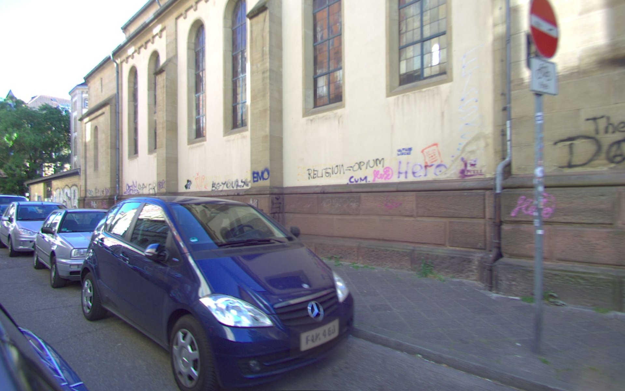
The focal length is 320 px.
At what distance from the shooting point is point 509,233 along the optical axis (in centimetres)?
475

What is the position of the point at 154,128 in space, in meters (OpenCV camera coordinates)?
(-7.01, -2.92, 14.86)

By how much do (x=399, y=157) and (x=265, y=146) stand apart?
11.9 ft

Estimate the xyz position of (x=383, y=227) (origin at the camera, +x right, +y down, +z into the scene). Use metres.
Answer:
(1.55, 0.66, 6.63)

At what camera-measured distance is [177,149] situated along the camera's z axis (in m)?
12.8

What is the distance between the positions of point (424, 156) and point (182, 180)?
952cm

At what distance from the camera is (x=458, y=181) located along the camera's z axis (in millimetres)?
5811

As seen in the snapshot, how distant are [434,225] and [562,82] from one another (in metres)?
3.31

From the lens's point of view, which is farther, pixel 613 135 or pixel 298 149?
pixel 298 149

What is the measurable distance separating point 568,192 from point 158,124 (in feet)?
42.6

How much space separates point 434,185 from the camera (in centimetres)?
603

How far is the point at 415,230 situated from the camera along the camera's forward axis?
6174 mm

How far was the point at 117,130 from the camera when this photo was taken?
1683 centimetres

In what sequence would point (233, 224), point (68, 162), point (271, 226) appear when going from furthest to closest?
point (68, 162) → point (233, 224) → point (271, 226)

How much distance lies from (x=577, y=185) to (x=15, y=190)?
49644 millimetres

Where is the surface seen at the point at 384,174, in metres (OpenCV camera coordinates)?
(1.61, -0.40, 6.79)

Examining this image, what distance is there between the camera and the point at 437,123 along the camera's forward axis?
19.9 ft

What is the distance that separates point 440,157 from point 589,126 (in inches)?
85.3

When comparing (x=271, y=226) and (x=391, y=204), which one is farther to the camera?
(x=391, y=204)

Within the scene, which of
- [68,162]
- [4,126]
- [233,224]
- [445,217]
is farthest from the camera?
[68,162]

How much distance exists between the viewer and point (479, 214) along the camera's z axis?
5.46m

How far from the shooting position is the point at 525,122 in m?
4.71

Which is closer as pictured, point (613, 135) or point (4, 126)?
point (613, 135)
